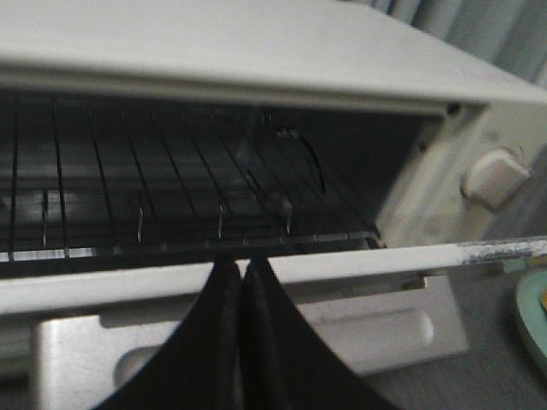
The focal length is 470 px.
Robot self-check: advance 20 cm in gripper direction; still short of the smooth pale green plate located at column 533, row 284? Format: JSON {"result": true}
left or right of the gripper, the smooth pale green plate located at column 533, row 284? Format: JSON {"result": "right"}
